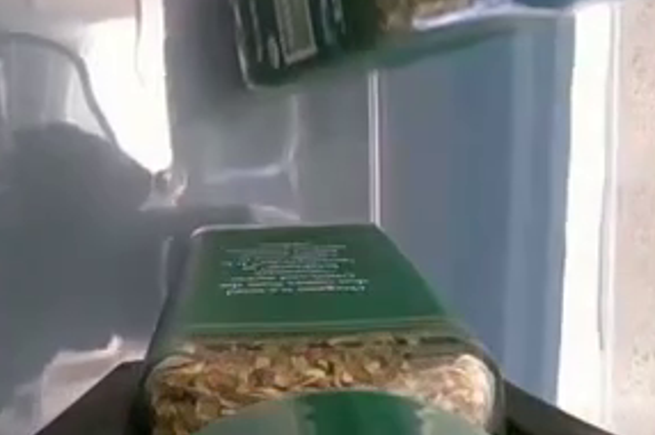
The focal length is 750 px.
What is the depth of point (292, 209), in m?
0.210
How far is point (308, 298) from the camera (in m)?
0.097
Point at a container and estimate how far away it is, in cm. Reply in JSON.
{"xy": [305, 312], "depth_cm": 9.2}
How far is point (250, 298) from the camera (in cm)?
9.8
